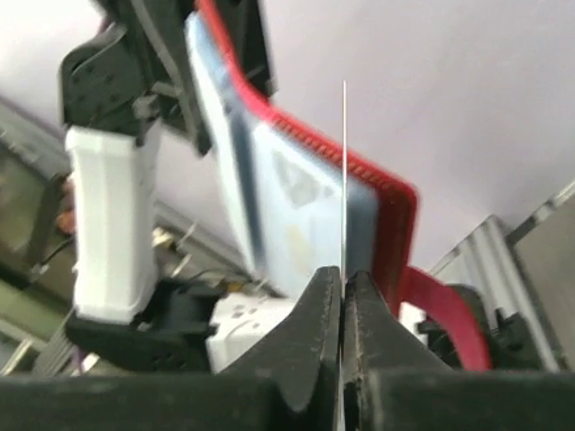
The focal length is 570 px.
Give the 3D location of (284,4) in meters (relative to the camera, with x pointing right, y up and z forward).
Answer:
(-0.002, 0.256, 0.688)

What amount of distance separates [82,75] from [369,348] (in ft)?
1.186

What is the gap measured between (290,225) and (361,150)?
23.19 inches

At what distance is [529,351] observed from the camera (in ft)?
1.868

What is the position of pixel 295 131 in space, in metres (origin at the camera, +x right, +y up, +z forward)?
(0.003, 0.027, 0.185)

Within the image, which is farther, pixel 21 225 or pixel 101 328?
pixel 21 225

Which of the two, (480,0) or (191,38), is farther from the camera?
(480,0)

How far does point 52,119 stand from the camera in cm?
79.7

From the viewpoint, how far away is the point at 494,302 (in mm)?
677

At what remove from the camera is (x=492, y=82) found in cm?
70.9

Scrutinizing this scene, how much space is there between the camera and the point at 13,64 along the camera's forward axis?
0.763m

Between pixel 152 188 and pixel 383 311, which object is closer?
pixel 383 311

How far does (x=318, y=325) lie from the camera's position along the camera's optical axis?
100 mm

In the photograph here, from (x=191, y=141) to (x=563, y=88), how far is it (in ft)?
1.952

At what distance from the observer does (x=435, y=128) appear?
749mm

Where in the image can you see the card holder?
(297, 184)

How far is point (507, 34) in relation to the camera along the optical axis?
2.218 feet

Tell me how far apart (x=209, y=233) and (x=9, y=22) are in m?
0.371
